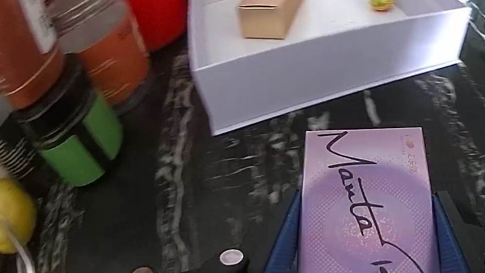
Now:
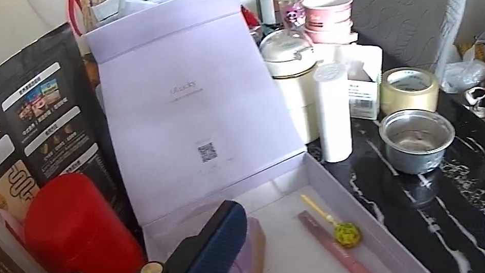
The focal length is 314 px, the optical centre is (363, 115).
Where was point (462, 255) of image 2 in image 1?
out of view
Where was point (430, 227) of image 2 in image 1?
hidden
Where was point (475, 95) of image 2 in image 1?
out of view
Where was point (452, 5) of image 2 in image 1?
out of view
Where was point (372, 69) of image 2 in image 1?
out of view
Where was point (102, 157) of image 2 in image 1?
out of view
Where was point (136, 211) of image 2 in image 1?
out of view
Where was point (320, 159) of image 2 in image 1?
out of view
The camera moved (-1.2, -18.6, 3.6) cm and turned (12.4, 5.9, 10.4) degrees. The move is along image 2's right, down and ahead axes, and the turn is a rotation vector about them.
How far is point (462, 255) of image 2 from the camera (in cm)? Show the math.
Match in image 1: out of view, so can't triangulate
Depth ≈ 30.7 cm
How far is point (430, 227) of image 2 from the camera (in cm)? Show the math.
Match in image 1: hidden, so can't triangulate
Depth ≈ 34.3 cm
